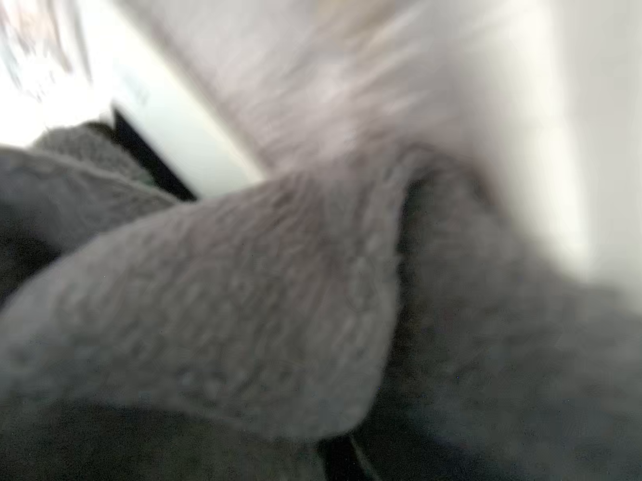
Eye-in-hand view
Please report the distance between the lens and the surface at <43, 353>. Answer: Approximately 5.1 centimetres.
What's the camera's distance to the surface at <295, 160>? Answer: The camera is 6.0 centimetres from the surface at <295, 160>.
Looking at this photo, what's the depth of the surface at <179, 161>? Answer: It's roughly 7.3 centimetres from the lens.
